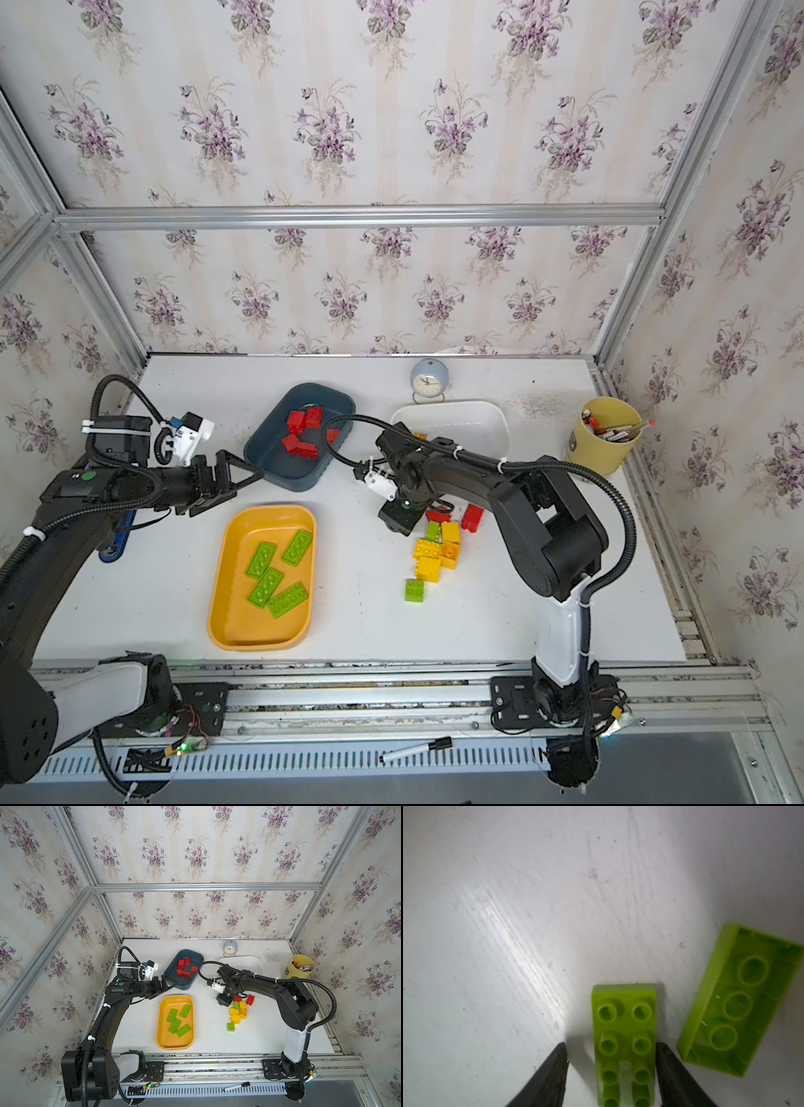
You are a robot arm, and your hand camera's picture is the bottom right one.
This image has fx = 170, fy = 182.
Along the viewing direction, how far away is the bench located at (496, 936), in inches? ~3.4 in.
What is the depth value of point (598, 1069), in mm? ~89 mm.
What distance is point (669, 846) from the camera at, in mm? ~75 mm.
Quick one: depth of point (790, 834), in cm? ~7.1 cm.
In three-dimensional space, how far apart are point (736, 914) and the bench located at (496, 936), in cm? ~11.9 cm.
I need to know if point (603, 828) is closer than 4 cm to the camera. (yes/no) No.
